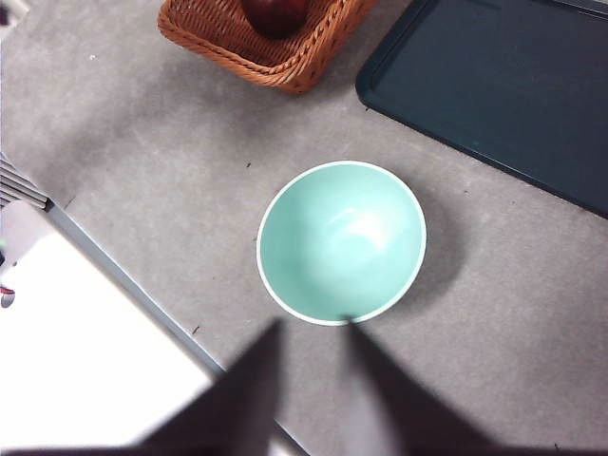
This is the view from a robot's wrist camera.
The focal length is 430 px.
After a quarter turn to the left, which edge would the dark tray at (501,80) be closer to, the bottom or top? top
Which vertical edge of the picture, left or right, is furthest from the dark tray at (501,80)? left
